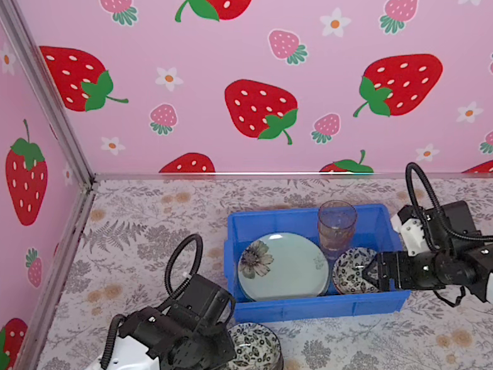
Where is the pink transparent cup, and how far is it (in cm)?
(336, 218), 102.8 cm
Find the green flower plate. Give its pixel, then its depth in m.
(278, 266), 1.024 m
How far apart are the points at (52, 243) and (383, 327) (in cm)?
81.8
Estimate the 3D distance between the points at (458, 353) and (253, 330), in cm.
42.1
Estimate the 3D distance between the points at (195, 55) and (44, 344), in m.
0.688
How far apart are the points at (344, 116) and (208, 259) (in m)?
0.484
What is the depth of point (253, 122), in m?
1.154
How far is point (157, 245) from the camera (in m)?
1.101
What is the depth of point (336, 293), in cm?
95.3
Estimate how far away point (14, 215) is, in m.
0.956
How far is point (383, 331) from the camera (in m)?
0.957
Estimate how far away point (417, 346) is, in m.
0.941
